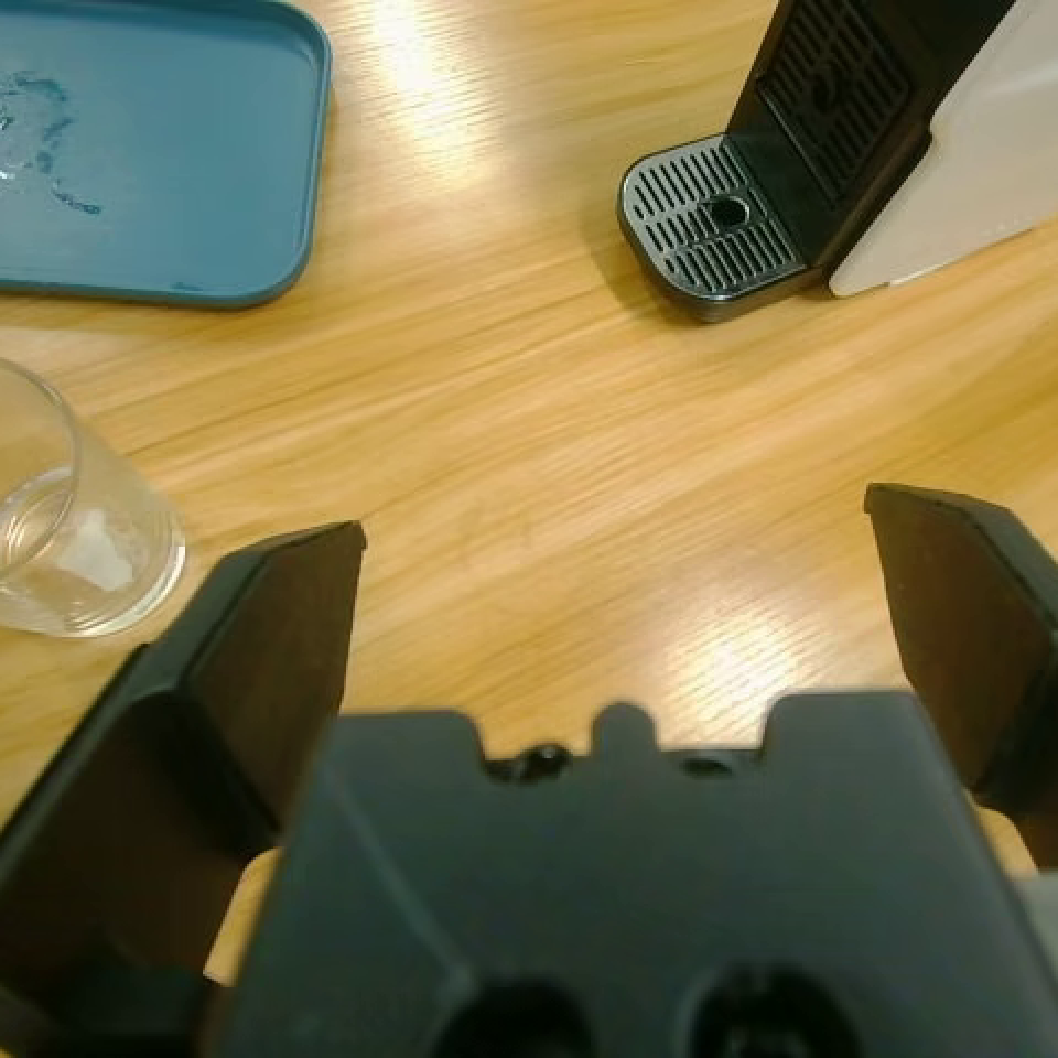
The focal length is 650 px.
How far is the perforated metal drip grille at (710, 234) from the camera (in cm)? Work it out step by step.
Actual size ≈ 8.1 cm
Endpoints: (661, 152), (744, 290)
Apparent size = √((744 − 661)² + (290 − 152)²) = 161 px
Distance from the camera = focal length × actual size / apparent size = 650 × 8.1 / 161 = 32.7 cm
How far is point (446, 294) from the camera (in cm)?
30.8
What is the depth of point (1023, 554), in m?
0.08
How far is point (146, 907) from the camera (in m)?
0.07
